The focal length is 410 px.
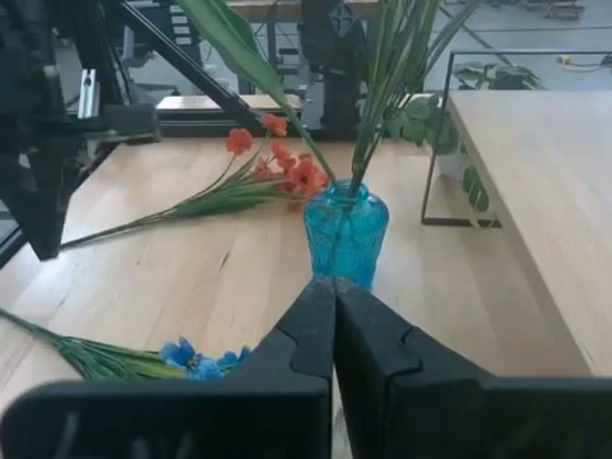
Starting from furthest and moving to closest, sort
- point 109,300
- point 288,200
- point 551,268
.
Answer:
point 288,200, point 109,300, point 551,268

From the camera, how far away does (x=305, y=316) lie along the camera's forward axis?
79 millimetres

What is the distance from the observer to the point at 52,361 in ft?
1.045

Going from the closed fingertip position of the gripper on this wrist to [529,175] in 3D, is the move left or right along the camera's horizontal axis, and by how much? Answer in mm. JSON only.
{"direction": "right", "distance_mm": 124}

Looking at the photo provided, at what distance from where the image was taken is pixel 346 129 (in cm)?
61.1

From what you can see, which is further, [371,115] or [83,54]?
[83,54]

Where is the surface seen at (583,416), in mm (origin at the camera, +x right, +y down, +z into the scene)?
(23, 16, 35)

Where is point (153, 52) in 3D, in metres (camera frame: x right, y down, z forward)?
(-0.238, -0.276, 0.636)

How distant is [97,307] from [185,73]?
36.9cm

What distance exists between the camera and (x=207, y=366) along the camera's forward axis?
27.8 centimetres

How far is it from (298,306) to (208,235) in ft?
1.232

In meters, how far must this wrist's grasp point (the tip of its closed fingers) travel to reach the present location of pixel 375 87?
0.214

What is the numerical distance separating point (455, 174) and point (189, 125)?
1.316 ft

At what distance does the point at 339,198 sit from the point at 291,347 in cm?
26.6

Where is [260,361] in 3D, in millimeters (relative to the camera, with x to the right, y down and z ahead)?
(-7, 20, 63)

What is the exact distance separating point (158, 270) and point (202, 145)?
0.271 metres

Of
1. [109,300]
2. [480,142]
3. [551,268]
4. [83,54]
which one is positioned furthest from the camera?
[83,54]

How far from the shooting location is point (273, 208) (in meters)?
0.480

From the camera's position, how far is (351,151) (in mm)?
586

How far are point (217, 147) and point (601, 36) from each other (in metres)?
3.893

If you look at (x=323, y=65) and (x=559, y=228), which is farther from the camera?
(x=323, y=65)

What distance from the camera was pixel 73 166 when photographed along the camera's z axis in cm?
29.2

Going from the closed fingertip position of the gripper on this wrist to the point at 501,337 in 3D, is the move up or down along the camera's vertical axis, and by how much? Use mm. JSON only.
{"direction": "down", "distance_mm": 67}

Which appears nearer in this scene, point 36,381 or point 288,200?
point 36,381

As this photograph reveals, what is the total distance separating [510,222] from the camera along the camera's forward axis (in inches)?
8.53

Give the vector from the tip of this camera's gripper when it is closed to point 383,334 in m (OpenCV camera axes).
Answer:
(0.006, 0.001, -0.037)

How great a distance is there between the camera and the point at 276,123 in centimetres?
52.8
